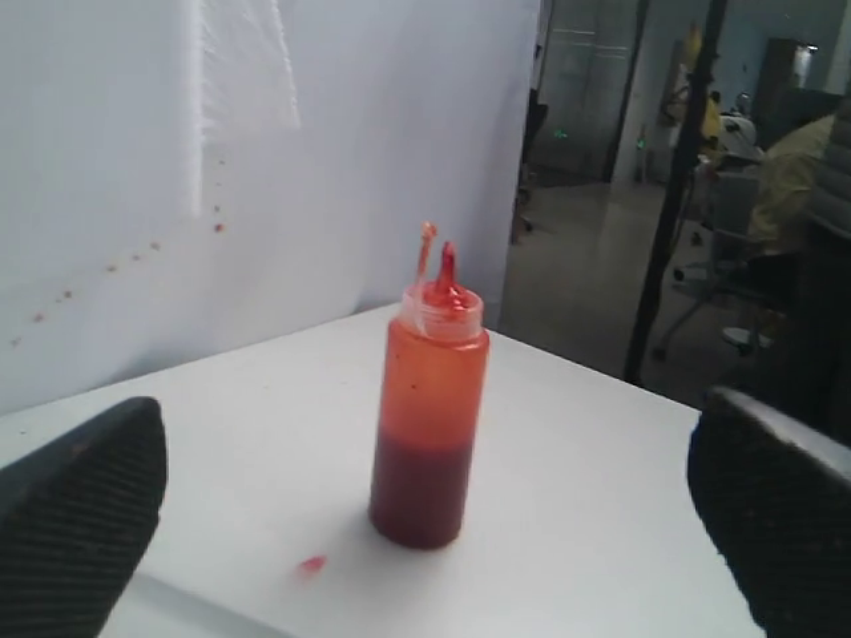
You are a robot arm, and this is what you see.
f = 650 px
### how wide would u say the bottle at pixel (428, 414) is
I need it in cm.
Roughly 6.5 cm.

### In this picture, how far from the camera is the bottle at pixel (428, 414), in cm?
Roughly 40.9 cm.

